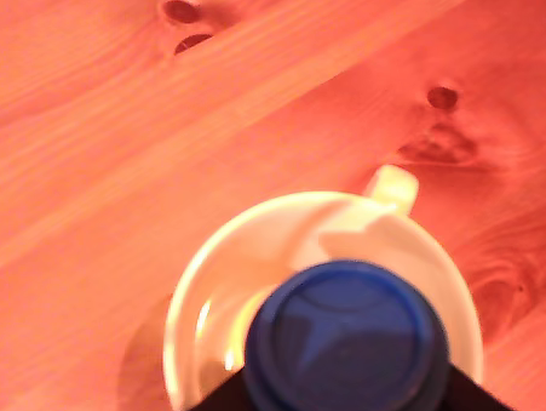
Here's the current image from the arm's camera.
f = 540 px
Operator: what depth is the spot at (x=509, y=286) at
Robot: 9.1 inches
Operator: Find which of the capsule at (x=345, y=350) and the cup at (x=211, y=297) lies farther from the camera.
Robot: the cup
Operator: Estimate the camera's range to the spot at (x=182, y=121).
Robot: 9.6 inches
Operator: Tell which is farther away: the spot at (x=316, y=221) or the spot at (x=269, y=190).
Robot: the spot at (x=269, y=190)
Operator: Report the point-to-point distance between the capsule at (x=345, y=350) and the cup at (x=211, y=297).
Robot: 2.7 inches
